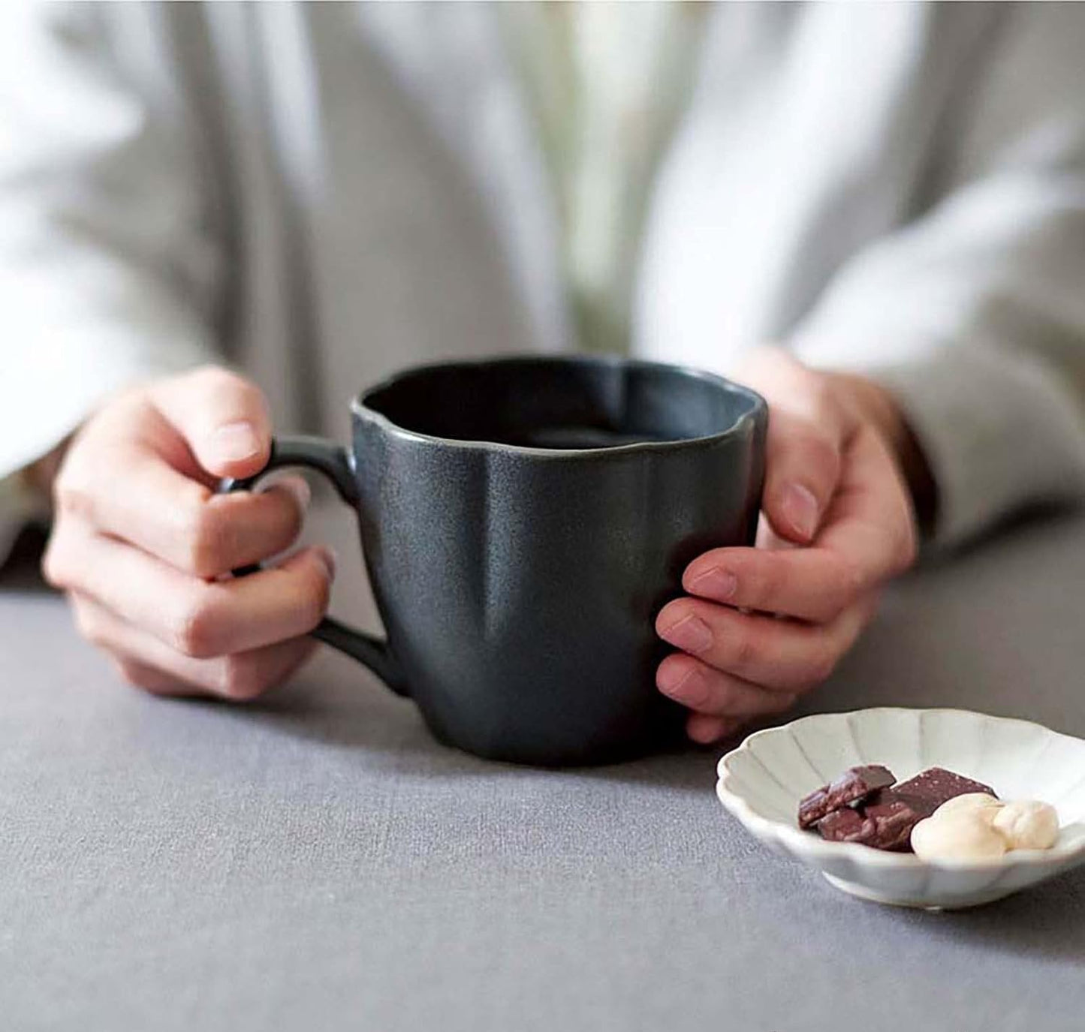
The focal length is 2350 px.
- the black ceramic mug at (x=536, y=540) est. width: 3.9 inches
